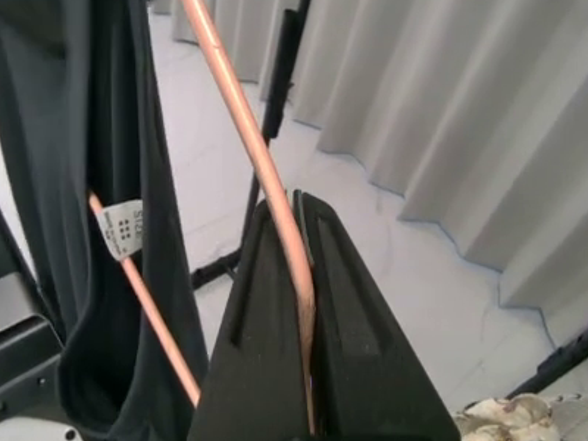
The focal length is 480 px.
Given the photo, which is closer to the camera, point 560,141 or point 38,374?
point 38,374

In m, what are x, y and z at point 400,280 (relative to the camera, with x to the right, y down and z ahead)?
(0.323, 0.183, 1.492)

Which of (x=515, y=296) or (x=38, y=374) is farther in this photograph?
(x=515, y=296)

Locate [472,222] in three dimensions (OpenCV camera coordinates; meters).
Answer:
(0.558, 0.007, 1.544)

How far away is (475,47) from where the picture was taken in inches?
51.64

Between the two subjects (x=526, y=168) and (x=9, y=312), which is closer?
(x=9, y=312)

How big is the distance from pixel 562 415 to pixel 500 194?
0.727 meters

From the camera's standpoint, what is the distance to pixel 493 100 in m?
1.335

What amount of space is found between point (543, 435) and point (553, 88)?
88.1 centimetres

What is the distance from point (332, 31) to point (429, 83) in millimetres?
394

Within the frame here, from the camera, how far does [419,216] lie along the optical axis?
1.654m

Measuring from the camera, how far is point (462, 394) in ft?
4.171

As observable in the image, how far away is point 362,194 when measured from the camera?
5.634ft

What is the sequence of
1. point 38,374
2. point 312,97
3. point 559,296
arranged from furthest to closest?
point 312,97, point 559,296, point 38,374

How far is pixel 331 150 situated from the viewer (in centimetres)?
181.5

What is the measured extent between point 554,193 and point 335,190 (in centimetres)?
66.6

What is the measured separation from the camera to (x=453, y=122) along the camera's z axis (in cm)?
141.3

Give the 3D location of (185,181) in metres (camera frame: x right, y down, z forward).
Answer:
(-0.363, -0.130, 1.562)

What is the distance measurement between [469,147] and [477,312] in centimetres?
49.2

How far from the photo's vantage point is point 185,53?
2099 millimetres

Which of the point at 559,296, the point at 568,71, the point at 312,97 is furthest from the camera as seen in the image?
the point at 312,97

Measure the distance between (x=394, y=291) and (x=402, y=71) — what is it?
0.686m

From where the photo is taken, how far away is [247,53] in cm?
194.6
